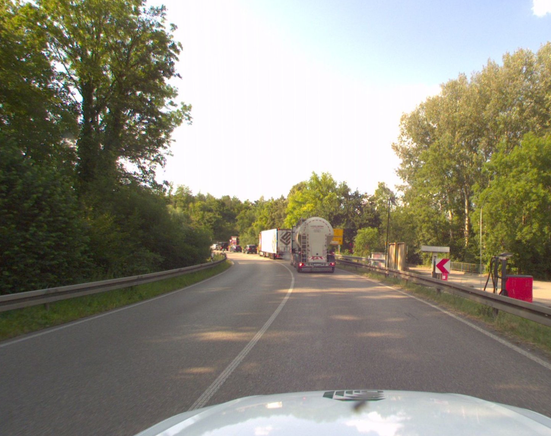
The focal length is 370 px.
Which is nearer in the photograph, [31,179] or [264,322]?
[264,322]

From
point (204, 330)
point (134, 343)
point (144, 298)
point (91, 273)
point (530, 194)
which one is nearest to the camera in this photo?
point (134, 343)

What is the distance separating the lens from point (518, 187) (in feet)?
105

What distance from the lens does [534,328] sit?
6.18 meters

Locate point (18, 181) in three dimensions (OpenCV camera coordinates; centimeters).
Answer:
(-640, -85, 1115)

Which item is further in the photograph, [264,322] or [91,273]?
[91,273]

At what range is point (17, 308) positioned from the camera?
8335 mm

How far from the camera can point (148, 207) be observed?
2083 centimetres

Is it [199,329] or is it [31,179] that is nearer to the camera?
[199,329]

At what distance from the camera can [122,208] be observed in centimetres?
2025

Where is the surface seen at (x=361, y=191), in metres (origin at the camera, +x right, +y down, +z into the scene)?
(14.14, -4.20, 58.00)

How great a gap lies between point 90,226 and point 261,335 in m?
10.7

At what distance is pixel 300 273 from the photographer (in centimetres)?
2363

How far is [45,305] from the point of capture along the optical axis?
30.4 feet

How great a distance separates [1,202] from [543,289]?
2720cm

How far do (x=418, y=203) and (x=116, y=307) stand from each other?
5269 cm

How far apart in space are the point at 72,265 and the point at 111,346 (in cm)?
694

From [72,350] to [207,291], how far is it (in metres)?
8.07

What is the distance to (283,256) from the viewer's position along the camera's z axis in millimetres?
47351

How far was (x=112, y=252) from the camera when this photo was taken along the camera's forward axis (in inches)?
693

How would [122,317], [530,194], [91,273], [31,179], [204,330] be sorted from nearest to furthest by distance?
1. [204,330]
2. [122,317]
3. [31,179]
4. [91,273]
5. [530,194]

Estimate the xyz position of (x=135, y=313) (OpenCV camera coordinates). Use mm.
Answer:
(-3389, 2413, 10056)

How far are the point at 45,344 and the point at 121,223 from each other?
51.0 ft
